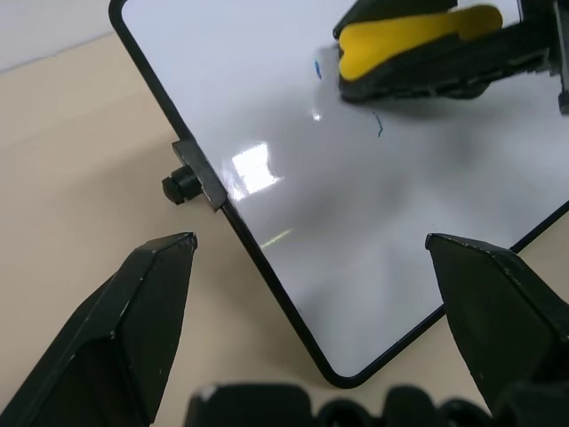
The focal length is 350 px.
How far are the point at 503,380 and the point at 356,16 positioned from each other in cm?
14.7

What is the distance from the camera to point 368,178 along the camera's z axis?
0.532ft

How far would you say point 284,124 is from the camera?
15.6 centimetres

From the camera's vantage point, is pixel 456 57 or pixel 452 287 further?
pixel 456 57

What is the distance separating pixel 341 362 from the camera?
14.5cm

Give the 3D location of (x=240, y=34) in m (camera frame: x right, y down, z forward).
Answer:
(-0.019, -0.082, 0.155)

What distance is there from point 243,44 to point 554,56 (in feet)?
0.396

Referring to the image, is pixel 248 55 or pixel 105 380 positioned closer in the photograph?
pixel 105 380

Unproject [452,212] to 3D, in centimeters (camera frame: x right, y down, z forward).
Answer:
(8.1, -0.2, 16.8)

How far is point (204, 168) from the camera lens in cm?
14.1

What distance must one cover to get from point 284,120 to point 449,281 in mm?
98

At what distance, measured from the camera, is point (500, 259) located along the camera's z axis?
0.248ft

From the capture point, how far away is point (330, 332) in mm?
146

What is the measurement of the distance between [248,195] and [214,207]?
0.016 meters

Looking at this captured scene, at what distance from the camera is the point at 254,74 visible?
0.155 m

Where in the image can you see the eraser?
(417, 40)

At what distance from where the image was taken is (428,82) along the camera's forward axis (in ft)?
0.437

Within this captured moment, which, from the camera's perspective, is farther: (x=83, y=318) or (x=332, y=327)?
(x=332, y=327)
